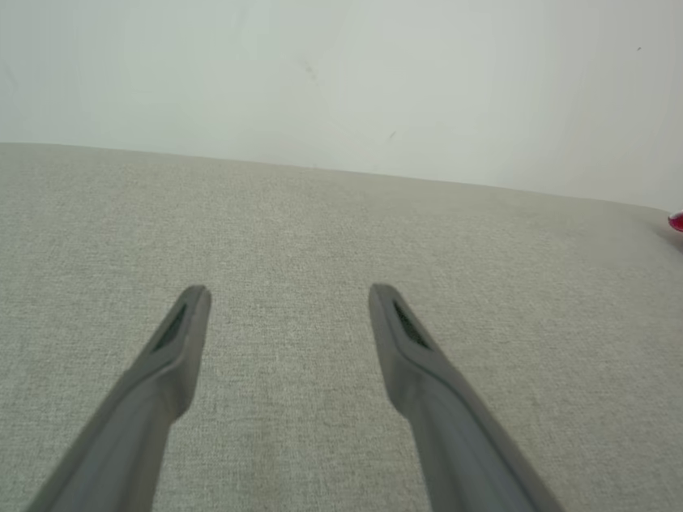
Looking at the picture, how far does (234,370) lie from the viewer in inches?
7.64

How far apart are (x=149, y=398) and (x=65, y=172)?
34.4 cm

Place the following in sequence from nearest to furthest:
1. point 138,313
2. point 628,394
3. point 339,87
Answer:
1. point 138,313
2. point 628,394
3. point 339,87

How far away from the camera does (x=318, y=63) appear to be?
574 millimetres

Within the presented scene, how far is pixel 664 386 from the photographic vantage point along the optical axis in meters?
0.269

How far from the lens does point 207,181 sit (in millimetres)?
350

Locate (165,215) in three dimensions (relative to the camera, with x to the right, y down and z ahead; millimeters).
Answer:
(-133, -31, 286)

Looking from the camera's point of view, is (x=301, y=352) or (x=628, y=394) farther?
(x=628, y=394)

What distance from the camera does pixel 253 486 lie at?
0.159 meters

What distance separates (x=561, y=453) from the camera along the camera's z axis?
213 mm

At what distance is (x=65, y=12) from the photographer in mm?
456

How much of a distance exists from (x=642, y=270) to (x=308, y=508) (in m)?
0.372

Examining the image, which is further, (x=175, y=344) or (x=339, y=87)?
(x=339, y=87)

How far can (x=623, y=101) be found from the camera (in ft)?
2.435

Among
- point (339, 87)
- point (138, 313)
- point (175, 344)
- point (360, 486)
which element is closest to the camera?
point (175, 344)

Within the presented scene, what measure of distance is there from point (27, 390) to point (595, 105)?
87.0cm

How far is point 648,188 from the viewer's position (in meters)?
0.879

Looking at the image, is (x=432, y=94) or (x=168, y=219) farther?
(x=432, y=94)

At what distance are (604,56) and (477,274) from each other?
595mm

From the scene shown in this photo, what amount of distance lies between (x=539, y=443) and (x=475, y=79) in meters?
0.584

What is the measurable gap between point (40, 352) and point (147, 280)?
6.8 centimetres

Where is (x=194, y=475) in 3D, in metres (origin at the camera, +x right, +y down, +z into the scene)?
(-0.059, 0.089, 0.156)

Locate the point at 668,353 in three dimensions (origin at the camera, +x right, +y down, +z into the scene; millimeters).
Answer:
(216, 65, 296)
